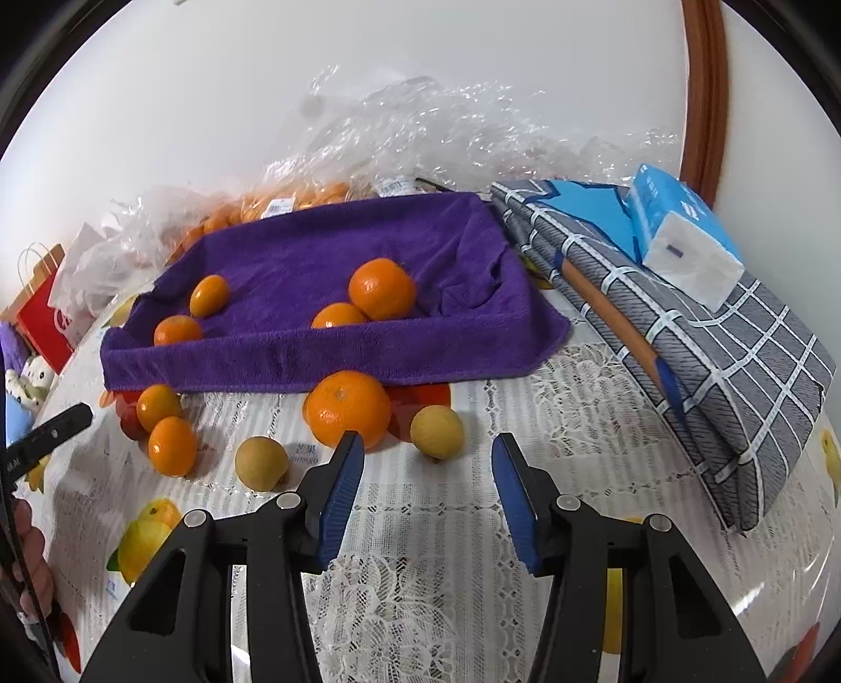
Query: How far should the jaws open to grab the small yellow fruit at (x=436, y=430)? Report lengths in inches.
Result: 1.0
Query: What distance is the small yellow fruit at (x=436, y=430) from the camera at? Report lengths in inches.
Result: 5.6
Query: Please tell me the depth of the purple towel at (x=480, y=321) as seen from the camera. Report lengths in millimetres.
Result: 159
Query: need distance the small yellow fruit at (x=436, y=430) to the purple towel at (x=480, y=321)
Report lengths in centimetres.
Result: 5.8
